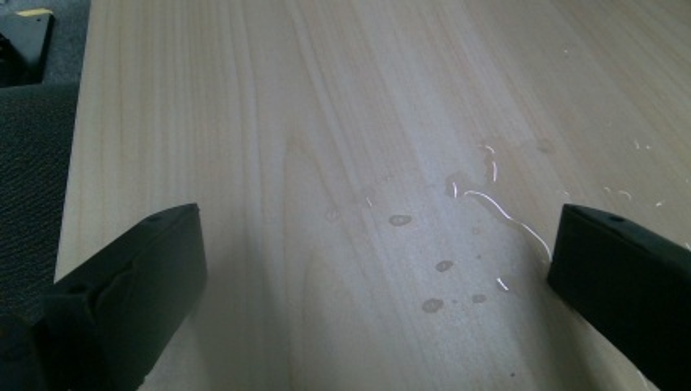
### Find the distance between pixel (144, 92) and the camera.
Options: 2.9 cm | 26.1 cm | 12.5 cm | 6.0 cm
12.5 cm

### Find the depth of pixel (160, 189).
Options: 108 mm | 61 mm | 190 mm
108 mm

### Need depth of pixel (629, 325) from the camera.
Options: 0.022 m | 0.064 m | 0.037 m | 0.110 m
0.064 m

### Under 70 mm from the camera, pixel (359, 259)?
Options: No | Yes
No

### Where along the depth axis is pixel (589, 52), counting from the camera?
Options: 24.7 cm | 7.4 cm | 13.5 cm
13.5 cm

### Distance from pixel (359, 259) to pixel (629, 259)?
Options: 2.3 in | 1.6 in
2.3 in

